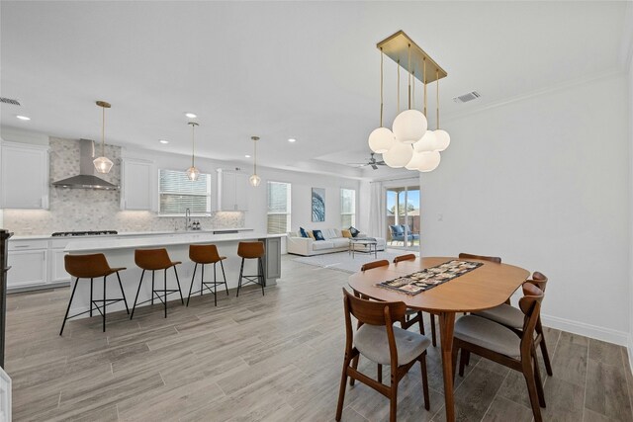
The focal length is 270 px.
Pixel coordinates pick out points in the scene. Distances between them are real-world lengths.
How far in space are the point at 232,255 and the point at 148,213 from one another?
9.64ft

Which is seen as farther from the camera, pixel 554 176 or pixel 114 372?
pixel 554 176

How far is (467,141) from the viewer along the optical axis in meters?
3.83

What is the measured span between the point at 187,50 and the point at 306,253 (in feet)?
20.7

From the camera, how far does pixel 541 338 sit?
204 centimetres

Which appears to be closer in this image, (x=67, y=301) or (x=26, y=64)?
(x=26, y=64)

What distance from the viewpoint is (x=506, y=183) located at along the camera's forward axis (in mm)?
3451

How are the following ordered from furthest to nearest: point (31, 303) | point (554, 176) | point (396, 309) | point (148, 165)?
point (148, 165) > point (31, 303) > point (554, 176) > point (396, 309)

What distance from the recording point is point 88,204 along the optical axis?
5.42m

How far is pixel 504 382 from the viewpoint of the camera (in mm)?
2080

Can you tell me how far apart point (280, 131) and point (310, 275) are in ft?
9.81

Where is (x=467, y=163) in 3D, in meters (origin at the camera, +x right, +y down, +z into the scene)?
(2.18, -0.68, 3.83)

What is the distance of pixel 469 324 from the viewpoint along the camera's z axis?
2010 mm

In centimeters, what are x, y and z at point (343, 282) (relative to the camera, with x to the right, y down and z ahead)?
(52, 137, 510)

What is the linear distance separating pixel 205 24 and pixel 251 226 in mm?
6239

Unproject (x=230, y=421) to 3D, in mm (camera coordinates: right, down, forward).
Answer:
(-552, 1360, 1713)

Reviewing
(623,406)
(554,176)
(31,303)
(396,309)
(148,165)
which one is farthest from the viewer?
(148,165)

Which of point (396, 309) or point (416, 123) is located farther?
point (416, 123)

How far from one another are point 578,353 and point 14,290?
7579 millimetres

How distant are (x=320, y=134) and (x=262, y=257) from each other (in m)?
2.53

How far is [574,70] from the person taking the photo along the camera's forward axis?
275 cm

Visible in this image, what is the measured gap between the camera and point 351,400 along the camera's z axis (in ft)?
6.25

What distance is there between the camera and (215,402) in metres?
1.88
